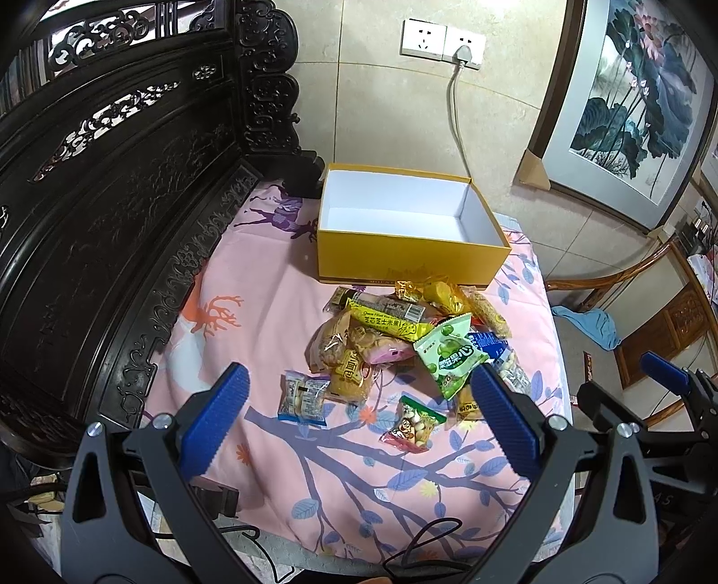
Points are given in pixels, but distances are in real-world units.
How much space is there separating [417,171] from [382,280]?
257 mm

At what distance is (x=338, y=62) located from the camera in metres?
0.447

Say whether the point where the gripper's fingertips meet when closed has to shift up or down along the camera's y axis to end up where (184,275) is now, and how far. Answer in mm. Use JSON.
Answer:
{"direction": "up", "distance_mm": 51}

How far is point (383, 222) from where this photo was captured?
1.961 ft

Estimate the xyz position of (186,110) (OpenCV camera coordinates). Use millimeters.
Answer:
(-285, -292, 323)

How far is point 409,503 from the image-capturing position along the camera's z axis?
274mm

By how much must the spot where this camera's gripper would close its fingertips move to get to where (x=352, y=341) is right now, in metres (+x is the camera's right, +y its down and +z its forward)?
(-0.008, 0.044, 0.260)

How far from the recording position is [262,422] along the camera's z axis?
32.8 cm

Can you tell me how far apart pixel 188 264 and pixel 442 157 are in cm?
59.7

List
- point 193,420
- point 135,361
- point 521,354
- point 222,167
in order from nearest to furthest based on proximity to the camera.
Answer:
point 193,420 → point 135,361 → point 521,354 → point 222,167

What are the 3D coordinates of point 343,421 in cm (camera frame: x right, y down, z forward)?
(-2.0, 18.4, 34.3)

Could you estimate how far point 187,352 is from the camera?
37.1 centimetres

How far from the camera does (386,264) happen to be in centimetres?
44.4

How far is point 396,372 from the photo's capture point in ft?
1.296

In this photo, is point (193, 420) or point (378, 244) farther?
point (378, 244)

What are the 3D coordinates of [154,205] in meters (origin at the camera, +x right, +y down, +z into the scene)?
(-0.306, -0.121, 0.318)

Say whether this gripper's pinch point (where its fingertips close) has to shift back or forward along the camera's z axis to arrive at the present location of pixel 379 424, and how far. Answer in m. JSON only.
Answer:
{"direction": "forward", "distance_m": 0.214}

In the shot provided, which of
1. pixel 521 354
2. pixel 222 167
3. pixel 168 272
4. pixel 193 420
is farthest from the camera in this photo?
pixel 222 167

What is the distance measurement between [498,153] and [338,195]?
40.8 cm

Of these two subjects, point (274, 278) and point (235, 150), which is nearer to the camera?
point (274, 278)

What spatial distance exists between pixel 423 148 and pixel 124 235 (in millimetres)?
627

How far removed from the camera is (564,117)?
40.5cm

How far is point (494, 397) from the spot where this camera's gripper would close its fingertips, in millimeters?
67

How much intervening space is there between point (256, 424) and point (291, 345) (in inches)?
5.26

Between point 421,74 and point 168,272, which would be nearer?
point 168,272

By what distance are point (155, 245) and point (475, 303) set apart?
1.732ft

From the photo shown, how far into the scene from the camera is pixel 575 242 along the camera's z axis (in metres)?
0.710
